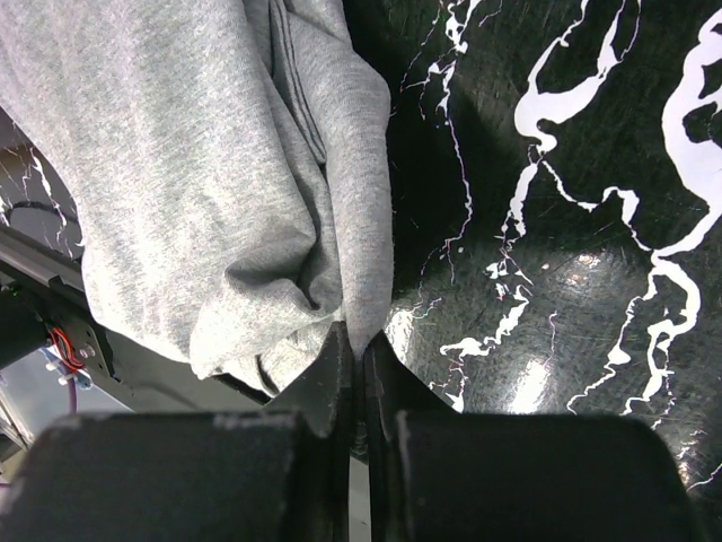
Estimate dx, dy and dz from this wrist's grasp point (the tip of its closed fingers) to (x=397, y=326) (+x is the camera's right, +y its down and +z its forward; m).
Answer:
(0.017, 0.005, 0.059)

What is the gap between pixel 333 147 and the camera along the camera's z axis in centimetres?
14.2

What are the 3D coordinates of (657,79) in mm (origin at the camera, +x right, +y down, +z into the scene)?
(79, -53, 118)

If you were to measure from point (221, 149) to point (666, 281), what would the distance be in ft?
0.52

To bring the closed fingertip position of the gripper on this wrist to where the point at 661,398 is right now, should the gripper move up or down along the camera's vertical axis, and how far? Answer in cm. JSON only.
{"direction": "down", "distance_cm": 2.5}

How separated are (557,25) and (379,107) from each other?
0.06m

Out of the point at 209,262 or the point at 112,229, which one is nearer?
the point at 209,262

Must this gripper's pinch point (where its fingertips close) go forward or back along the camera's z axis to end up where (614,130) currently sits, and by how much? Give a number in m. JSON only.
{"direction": "back", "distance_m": 0.021}

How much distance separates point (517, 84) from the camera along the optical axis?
135mm

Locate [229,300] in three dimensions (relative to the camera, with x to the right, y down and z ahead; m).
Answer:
(-0.046, 0.008, 0.149)

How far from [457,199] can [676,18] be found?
0.257ft

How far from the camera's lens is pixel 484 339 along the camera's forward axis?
187mm

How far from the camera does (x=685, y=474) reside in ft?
0.56

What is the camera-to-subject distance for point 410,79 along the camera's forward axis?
15.1cm

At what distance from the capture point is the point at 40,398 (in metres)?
0.59

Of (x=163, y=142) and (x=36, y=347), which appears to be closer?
(x=163, y=142)

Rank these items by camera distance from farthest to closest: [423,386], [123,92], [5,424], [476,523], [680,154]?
1. [5,424]
2. [123,92]
3. [680,154]
4. [423,386]
5. [476,523]

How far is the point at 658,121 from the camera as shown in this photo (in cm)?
12.2

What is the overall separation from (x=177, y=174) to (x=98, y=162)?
0.05m

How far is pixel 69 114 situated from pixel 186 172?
0.233 ft

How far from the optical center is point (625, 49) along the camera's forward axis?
0.388 feet

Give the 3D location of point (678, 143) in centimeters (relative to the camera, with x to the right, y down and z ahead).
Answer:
(8.8, -3.7, 12.2)

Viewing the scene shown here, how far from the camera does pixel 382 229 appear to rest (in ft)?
0.44

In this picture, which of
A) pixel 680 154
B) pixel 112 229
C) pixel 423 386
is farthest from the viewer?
pixel 112 229

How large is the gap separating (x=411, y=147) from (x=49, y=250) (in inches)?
14.09

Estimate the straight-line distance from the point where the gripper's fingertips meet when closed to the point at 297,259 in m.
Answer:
0.04

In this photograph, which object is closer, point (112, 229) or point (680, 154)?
point (680, 154)
